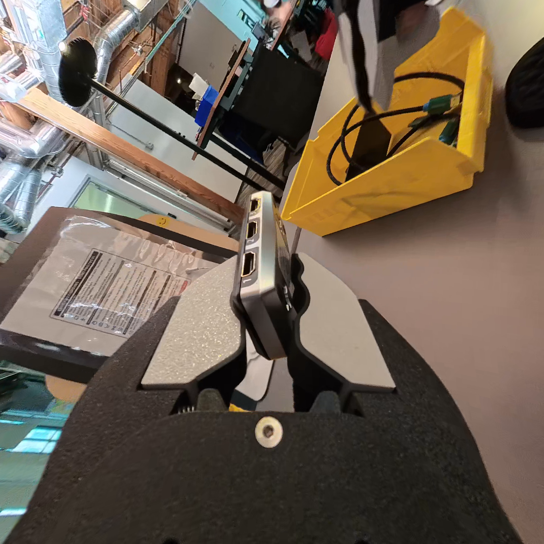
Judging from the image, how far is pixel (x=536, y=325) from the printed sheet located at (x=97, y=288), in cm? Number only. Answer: 54.9
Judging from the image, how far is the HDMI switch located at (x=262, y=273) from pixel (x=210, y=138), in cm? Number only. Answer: 274.0
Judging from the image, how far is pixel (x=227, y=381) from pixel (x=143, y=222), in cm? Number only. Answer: 46.3
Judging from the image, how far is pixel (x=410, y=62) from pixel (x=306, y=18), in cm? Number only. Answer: 517.0
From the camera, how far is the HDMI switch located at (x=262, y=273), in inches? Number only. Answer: 3.4
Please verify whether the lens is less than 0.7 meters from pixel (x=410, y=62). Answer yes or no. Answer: Yes
